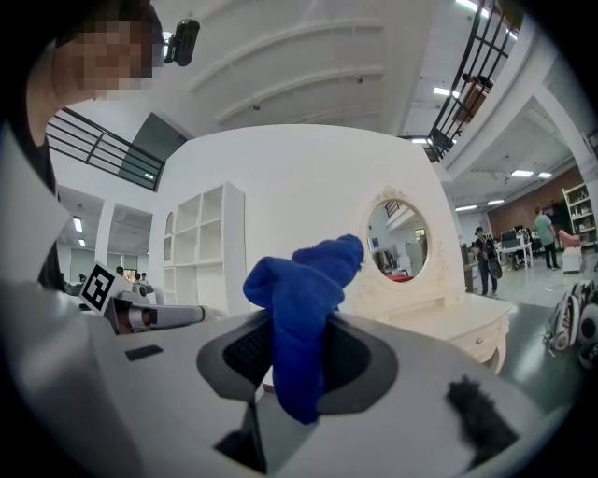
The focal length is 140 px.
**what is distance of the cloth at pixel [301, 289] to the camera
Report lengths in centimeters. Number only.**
8.8

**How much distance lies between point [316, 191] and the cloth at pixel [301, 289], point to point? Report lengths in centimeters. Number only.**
108.2

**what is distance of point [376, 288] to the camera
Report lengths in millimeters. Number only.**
819

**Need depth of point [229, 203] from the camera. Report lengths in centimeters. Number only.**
105.2

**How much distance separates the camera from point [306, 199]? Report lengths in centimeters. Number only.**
109.3

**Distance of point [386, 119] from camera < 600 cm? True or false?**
True.

